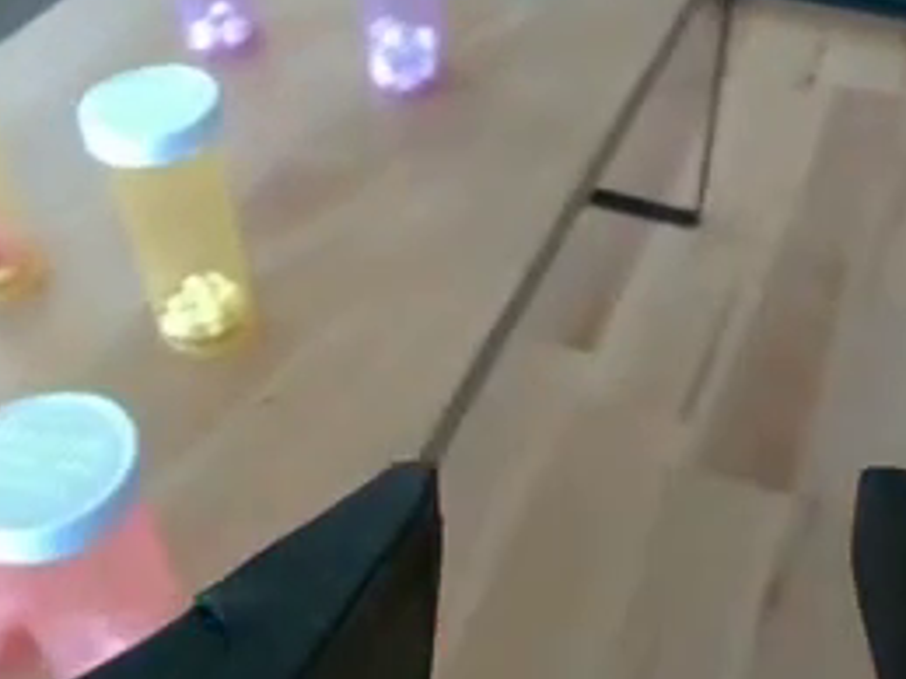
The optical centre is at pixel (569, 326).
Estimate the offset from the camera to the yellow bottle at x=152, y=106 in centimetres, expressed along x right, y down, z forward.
[-8.2, -4.3, 22.3]
